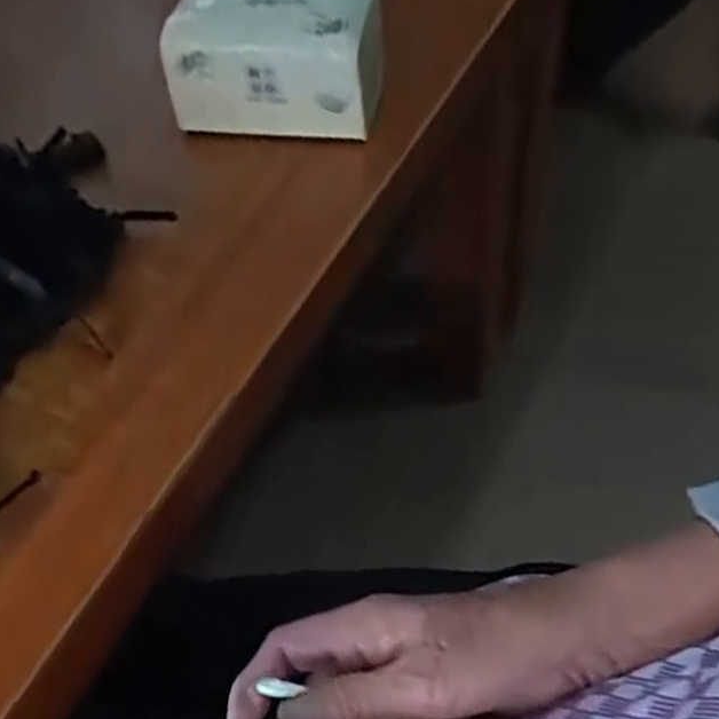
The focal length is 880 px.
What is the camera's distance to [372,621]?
0.34m

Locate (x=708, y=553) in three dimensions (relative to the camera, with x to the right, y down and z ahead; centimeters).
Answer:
(13.9, 7.7, 34.2)

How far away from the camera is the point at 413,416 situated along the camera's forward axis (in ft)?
4.66

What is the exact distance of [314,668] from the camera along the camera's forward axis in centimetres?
35.5

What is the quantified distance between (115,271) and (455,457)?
100.4 centimetres

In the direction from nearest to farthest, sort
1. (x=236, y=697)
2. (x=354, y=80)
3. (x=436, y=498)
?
(x=236, y=697) < (x=354, y=80) < (x=436, y=498)

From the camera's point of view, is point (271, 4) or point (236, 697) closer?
point (236, 697)

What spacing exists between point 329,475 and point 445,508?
0.21 m

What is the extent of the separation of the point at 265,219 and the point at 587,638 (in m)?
0.36

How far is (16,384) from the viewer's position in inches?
19.23

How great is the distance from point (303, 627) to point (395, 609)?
0.04 m

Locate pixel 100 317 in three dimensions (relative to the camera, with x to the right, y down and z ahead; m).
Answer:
(-0.148, -0.023, 0.515)

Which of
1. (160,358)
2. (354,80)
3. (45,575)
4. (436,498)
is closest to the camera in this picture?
(45,575)

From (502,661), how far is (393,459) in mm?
1163

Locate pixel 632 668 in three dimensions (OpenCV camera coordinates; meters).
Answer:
(0.109, 0.123, 0.338)

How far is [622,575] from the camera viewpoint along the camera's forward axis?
13.37 inches

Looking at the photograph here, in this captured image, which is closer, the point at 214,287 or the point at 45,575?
the point at 45,575

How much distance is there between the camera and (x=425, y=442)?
146.9 centimetres

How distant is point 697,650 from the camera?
32.5 centimetres

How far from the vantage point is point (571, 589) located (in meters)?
0.34

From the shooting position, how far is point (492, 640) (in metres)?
0.33

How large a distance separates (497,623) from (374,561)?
49.08 inches

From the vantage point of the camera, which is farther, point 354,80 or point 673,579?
point 354,80
